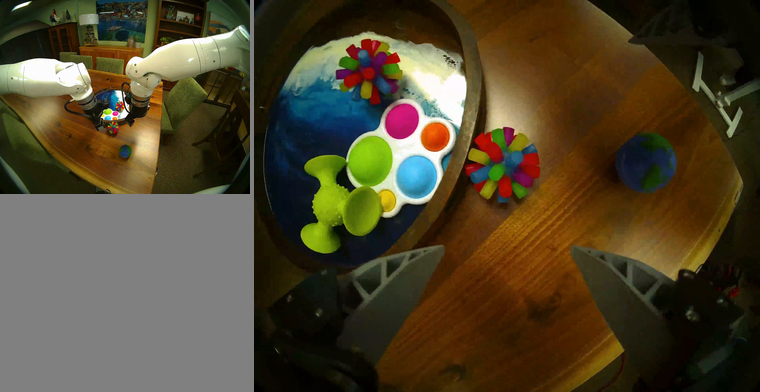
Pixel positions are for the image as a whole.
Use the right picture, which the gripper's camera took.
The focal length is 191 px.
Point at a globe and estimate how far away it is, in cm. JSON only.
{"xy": [646, 163], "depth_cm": 17.4}
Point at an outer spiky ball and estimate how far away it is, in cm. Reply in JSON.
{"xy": [502, 163], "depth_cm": 17.4}
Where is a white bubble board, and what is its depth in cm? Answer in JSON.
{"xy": [401, 155], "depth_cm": 21.1}
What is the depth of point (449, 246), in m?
0.232
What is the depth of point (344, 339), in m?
0.043
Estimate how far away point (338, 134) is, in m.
0.219
